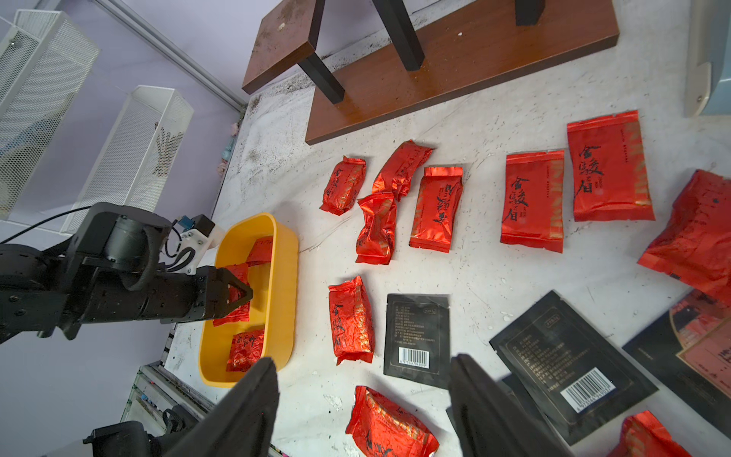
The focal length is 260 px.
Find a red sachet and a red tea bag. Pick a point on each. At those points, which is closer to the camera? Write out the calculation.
Red sachet: at (605, 140), depth ≈ 25.4 cm
Red tea bag: at (440, 189), depth ≈ 33.0 cm
Compare the depths: 25.4 < 33.0
Answer: red sachet
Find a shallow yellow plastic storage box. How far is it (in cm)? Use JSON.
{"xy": [272, 278], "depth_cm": 37.8}
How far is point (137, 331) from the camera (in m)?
0.620
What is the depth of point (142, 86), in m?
0.572
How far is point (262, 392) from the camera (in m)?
0.083
